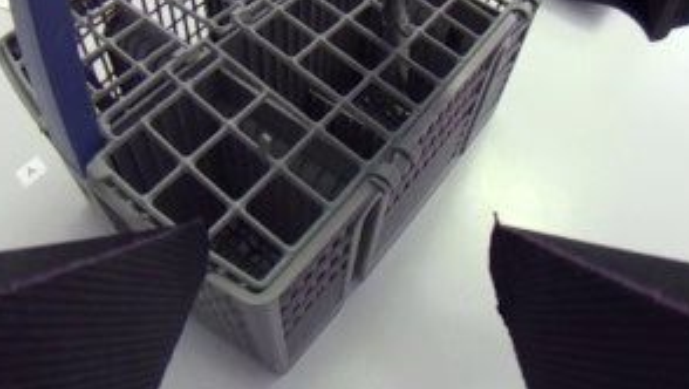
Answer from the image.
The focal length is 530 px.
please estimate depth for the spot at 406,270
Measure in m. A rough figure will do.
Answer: 0.27 m
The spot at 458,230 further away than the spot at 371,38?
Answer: yep
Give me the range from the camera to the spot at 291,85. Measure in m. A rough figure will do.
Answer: 0.17 m
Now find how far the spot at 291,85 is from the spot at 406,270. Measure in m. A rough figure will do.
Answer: 0.13 m
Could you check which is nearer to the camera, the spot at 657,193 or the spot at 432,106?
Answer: the spot at 432,106
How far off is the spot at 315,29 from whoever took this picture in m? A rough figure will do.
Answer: 0.19 m
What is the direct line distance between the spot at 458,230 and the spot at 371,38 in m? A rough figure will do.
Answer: 0.13 m
